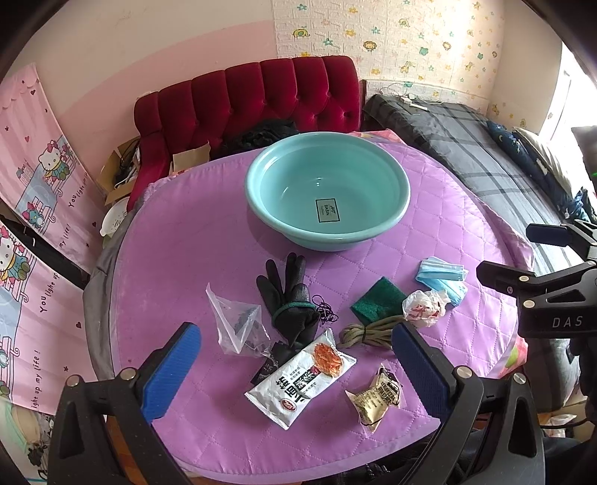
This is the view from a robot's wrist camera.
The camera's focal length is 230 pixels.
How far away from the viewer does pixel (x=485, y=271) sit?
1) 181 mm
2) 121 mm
2
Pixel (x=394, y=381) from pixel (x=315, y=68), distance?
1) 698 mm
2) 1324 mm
2
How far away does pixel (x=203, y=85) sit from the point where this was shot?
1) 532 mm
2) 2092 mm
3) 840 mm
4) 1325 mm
3
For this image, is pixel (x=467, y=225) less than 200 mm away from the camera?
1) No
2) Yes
1
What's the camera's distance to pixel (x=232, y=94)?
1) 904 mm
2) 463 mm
1
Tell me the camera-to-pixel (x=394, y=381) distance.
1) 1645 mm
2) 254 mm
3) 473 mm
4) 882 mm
2
